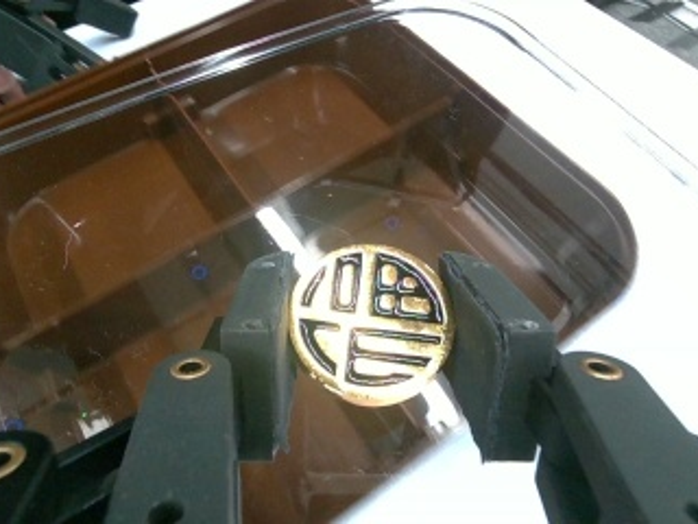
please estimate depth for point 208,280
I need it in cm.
23.6 cm
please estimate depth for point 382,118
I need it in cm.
30.6 cm
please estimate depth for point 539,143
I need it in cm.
22.7 cm
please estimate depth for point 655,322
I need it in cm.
24.2 cm
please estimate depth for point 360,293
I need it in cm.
9.3 cm
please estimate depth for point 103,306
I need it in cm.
20.3 cm
